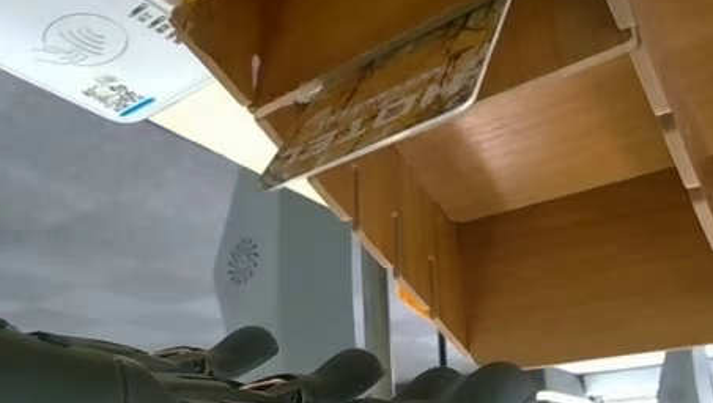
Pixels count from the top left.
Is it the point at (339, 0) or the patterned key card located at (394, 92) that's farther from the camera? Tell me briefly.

Probably the point at (339, 0).

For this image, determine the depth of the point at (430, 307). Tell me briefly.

Roughly 25 centimetres.

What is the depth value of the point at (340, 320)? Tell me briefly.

The camera is 133 centimetres from the point at (340, 320).

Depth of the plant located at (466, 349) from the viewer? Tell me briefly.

I don't see a plant.

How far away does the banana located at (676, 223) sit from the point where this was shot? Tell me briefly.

I can't find the banana in this picture.

